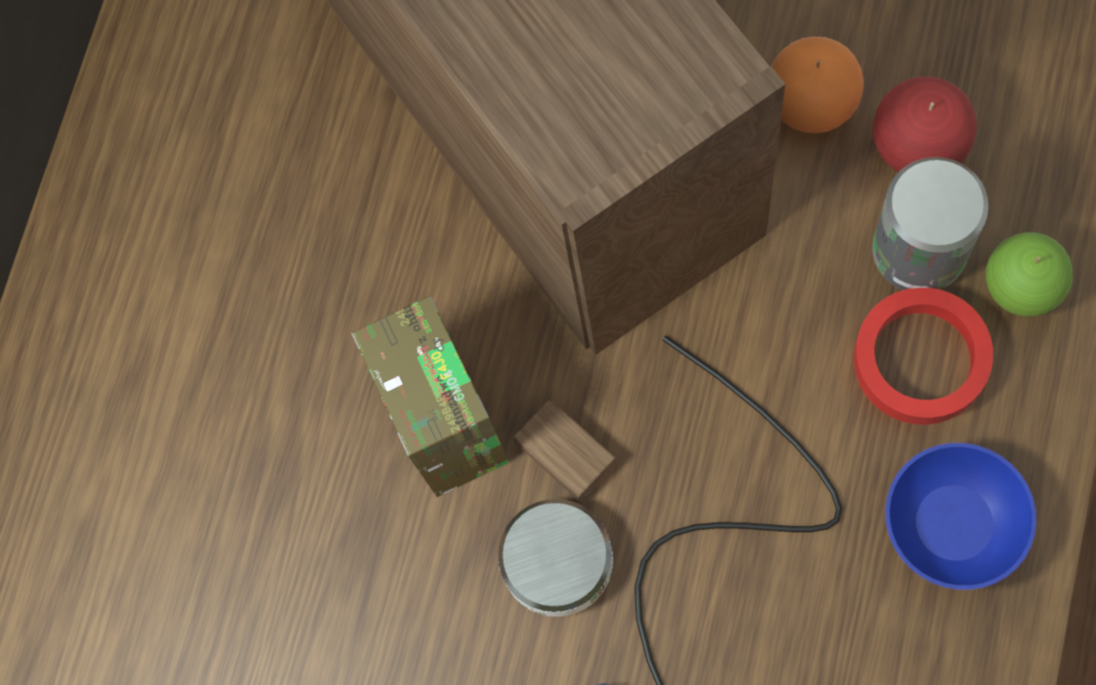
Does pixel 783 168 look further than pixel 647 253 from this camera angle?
Yes

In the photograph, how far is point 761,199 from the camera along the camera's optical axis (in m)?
1.350

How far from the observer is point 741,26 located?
1494 mm

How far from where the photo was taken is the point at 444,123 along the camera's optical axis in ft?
4.403

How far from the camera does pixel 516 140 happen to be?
3.820 feet

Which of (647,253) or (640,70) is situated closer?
(640,70)

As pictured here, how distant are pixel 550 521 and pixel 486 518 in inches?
2.50

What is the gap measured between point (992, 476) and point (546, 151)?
0.448 metres

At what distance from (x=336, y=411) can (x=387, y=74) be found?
0.276 meters

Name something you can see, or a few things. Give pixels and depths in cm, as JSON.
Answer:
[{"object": "can", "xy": [929, 223], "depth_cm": 132.1}, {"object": "block", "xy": [564, 450], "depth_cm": 138.0}]

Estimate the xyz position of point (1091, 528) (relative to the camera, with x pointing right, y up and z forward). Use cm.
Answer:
(68.2, -23.4, 227.7)

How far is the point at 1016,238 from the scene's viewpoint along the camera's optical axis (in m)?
1.376

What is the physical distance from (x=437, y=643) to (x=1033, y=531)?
45.1 centimetres

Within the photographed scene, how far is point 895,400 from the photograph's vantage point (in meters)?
1.375

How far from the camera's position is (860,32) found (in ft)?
4.871

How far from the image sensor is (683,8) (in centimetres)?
118.1

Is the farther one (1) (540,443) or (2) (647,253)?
(1) (540,443)

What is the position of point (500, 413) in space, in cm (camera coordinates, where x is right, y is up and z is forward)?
(-3.7, -5.5, 142.0)
